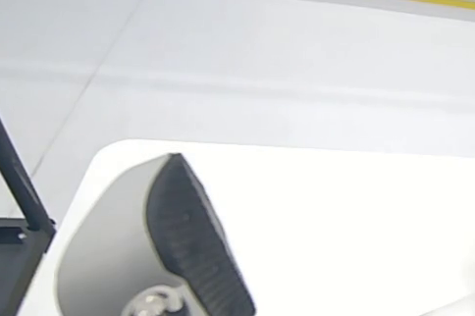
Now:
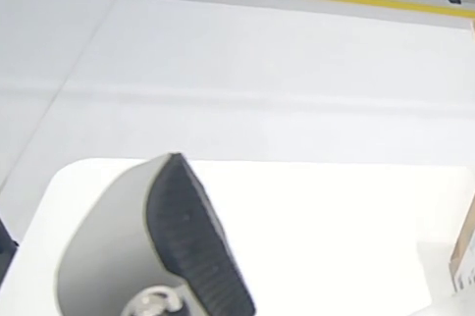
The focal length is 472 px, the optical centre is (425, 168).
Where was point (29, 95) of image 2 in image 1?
[65, 79]
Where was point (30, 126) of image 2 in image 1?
[66, 109]
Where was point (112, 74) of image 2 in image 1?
[145, 60]
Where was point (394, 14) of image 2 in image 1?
[421, 7]
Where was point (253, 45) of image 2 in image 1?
[282, 35]
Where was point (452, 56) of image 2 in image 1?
out of view
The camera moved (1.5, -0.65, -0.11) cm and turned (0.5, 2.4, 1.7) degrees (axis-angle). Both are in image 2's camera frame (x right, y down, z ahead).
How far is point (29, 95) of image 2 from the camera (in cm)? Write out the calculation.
Same point in image 1: (65, 79)
Lens distortion: too large to triangulate
Estimated depth ~ 134.8 cm
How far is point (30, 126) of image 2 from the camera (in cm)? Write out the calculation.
Same point in image 1: (66, 109)
Lens distortion: too large to triangulate
Estimated depth ~ 126.5 cm
